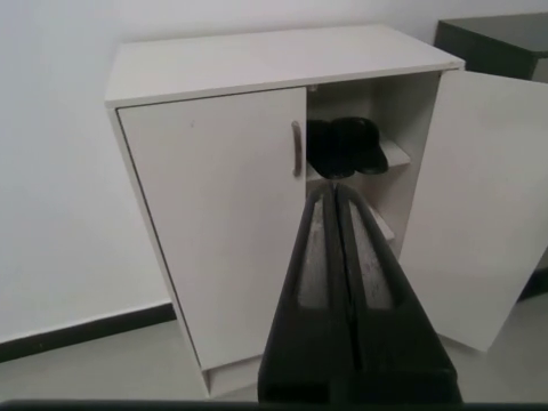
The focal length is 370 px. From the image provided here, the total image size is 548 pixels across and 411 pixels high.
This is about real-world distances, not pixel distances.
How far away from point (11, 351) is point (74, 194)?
1.798 ft

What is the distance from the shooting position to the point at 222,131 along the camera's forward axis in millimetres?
552

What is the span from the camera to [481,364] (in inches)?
41.03

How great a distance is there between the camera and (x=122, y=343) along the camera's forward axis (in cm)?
112.3

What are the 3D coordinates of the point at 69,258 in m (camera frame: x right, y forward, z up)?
(-0.506, 0.968, -0.132)

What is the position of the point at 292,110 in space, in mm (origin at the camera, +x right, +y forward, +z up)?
(29, 563, 142)

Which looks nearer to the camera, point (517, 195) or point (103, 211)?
point (517, 195)

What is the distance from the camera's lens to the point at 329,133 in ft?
2.730

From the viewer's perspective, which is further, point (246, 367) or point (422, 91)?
point (246, 367)

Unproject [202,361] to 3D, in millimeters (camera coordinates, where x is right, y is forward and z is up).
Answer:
(-164, 877, -362)

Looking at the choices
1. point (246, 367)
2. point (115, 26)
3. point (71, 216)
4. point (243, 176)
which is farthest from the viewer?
point (246, 367)

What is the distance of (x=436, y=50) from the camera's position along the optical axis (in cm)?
63.6

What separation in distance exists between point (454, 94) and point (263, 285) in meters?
0.512

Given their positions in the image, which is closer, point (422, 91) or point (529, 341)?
point (422, 91)

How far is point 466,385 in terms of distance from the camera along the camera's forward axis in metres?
0.992

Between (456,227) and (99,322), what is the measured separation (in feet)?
3.232

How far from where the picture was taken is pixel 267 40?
707mm

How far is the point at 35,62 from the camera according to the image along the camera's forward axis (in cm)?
71.3

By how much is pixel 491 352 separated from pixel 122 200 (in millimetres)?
1113

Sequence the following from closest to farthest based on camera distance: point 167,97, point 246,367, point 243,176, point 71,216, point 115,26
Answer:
point 167,97
point 243,176
point 115,26
point 71,216
point 246,367

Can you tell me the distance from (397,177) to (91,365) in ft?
3.197

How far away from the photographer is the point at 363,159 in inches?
30.26

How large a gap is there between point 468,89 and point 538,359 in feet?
3.010
